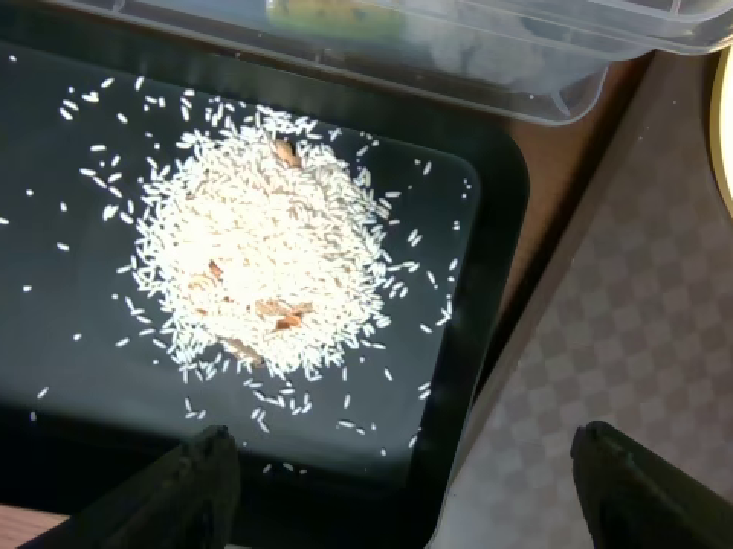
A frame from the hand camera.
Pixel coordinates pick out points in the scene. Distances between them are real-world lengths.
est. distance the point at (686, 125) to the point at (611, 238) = 2.4 inches
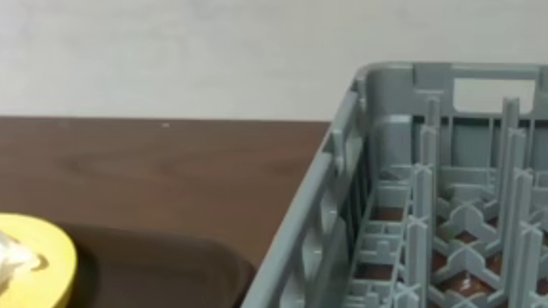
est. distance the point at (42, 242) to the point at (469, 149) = 12.4 inches
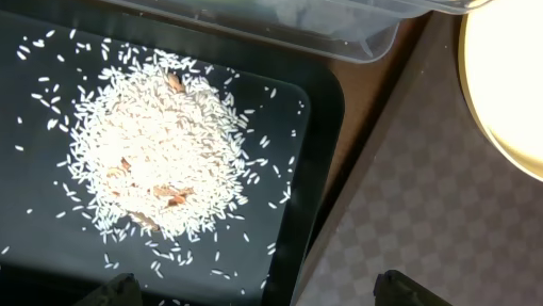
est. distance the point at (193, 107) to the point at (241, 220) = 3.1 inches
